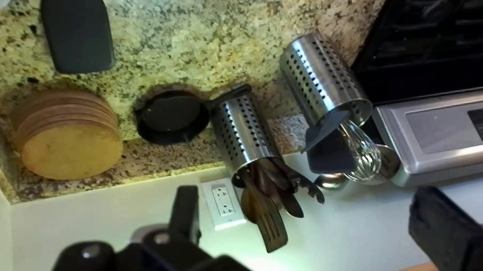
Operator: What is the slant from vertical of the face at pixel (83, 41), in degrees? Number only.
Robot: 81
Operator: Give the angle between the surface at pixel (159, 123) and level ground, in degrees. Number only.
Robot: 2
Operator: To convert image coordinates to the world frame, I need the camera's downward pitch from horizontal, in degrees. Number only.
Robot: 33
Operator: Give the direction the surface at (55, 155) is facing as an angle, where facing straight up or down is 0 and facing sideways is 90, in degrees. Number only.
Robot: 2
